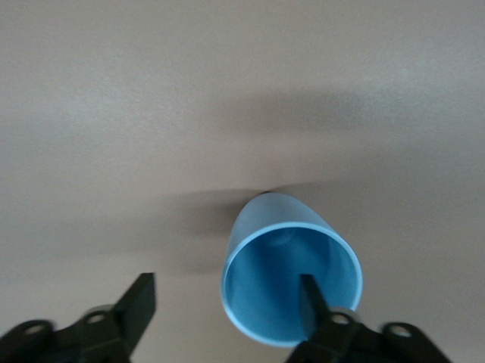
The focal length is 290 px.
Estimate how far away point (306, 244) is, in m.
0.233
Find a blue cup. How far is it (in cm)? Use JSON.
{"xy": [280, 240], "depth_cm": 25.4}
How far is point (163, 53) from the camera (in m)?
0.216
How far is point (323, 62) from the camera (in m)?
0.223
